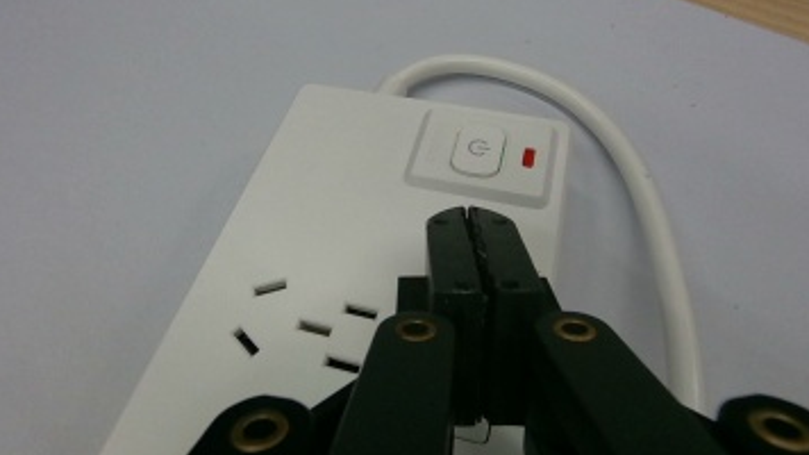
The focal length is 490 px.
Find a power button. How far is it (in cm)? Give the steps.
Location: (478, 151)
Edges: (455, 146), (500, 155)
Span in the image = √((500 - 455)² + (155 - 146)²) = 46 px
True span ≈ 1.2 cm
Depth = focal length × true span / span in the image = 490 × 1.2 / 46 = 12.8 cm
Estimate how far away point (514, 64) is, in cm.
18.3
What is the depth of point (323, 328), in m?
0.113
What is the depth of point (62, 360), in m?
0.136
